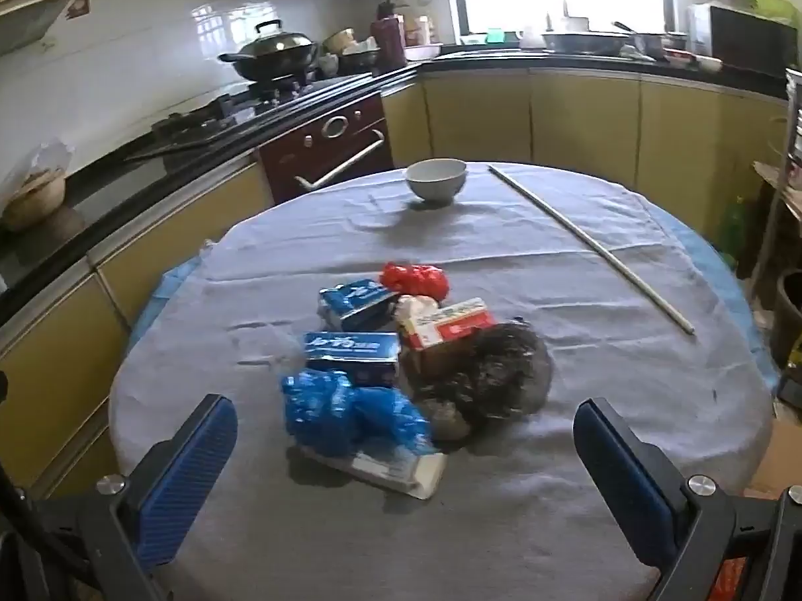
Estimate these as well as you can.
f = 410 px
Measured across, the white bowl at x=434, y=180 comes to 0.099 meters.
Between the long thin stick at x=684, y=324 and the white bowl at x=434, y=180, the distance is 0.442 meters.
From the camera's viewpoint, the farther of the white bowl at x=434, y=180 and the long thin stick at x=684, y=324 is the white bowl.
